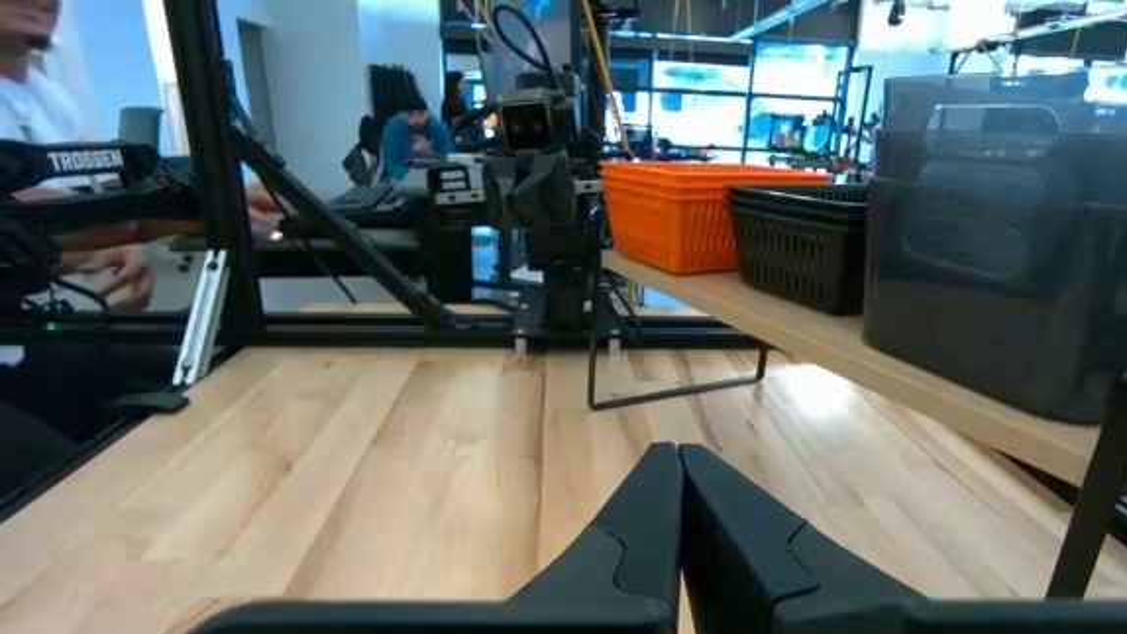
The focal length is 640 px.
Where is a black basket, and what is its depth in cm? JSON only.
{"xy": [796, 222], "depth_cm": 37.0}
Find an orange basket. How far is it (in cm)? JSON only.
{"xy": [664, 195], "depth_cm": 43.8}
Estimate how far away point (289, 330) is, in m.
0.717
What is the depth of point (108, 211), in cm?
70.1
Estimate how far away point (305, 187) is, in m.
0.671
